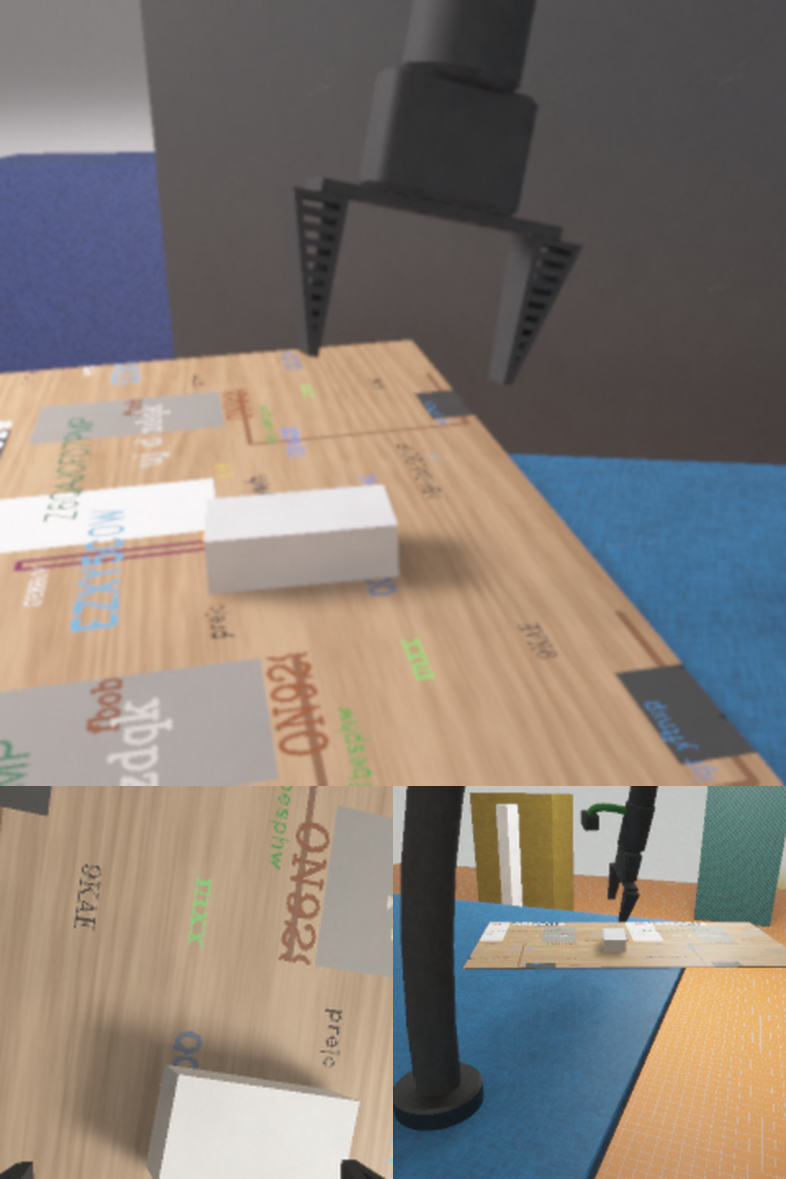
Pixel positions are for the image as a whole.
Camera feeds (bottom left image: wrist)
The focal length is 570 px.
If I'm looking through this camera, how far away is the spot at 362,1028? 27.8 centimeters.
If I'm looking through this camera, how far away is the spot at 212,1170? 23.2 centimeters.
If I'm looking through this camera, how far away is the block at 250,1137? 23.6 centimeters.
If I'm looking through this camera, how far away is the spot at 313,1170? 24.5 centimeters.
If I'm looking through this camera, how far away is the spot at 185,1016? 25.3 centimeters.
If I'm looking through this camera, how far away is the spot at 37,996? 23.5 centimeters.
